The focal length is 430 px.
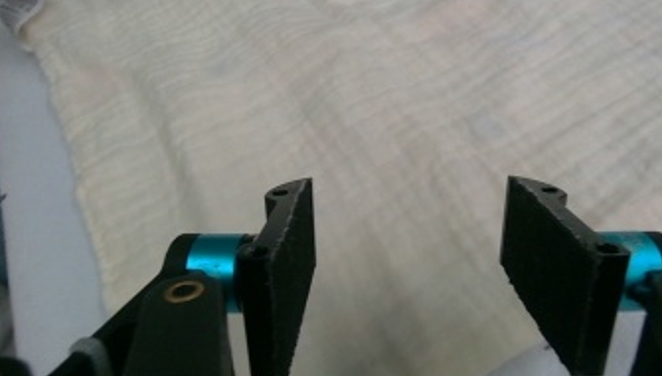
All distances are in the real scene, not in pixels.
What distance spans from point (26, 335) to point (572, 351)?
164 millimetres

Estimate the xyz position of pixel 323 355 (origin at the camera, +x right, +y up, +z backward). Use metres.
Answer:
(-0.002, -0.049, -0.124)

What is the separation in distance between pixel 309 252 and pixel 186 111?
0.125 m

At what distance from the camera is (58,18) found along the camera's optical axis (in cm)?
25.8

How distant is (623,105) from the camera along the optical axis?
0.151 m

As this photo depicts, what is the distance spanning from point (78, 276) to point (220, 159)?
0.064 metres

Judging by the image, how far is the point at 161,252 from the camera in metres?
0.156

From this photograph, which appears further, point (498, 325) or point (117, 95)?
point (117, 95)

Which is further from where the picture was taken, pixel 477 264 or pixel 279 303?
pixel 477 264

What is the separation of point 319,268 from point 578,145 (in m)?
0.100

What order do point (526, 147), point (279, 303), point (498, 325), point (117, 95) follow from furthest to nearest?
point (117, 95), point (526, 147), point (498, 325), point (279, 303)

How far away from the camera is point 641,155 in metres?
0.139

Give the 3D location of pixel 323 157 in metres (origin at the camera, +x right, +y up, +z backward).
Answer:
(-0.003, 0.012, -0.165)

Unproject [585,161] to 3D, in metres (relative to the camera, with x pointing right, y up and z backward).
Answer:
(0.088, 0.009, -0.142)

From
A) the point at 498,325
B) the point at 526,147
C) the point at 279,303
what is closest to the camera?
the point at 279,303

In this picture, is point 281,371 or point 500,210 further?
point 500,210

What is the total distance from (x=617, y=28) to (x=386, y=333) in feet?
0.523

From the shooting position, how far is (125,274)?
15.4 cm

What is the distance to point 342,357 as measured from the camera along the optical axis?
4.84 inches

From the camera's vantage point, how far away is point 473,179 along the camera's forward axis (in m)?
0.147

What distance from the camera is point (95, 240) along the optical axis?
0.165 metres

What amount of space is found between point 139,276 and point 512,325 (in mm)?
123

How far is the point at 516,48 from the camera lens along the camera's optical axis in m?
0.177
